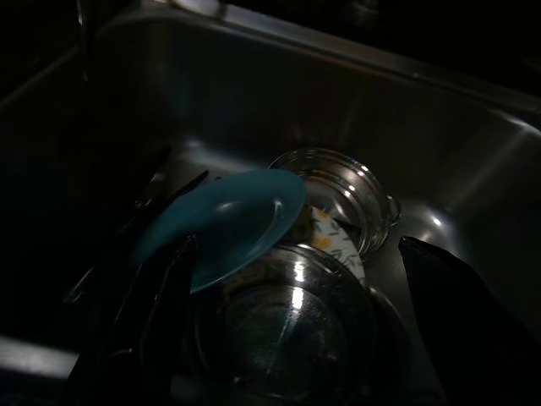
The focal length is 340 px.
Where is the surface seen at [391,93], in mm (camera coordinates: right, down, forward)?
(152, -126, 415)

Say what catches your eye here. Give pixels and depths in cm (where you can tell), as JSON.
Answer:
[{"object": "clear glass bowl", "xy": [342, 190]}, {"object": "patterned dish", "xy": [325, 238], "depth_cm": 38.6}, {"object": "glass lid", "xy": [287, 334]}]

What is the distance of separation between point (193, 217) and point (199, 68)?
0.18 metres

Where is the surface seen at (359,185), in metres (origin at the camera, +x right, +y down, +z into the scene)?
(0.127, -0.015, 0.467)

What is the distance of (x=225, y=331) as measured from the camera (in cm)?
31.8

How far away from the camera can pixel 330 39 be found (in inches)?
15.78

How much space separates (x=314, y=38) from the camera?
15.67 inches

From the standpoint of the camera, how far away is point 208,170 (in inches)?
19.18

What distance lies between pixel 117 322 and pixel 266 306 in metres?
0.29

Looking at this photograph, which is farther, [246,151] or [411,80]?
[246,151]

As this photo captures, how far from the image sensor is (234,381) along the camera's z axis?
0.966 ft

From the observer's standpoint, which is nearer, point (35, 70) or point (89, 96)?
point (35, 70)

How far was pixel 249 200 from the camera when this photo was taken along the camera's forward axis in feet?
1.23

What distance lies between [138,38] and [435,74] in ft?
1.12

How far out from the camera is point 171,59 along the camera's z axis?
385 mm

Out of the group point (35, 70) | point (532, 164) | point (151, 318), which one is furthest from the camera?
point (532, 164)

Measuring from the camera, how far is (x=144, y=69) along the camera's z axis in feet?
1.21

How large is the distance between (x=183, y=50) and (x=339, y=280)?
0.30 meters
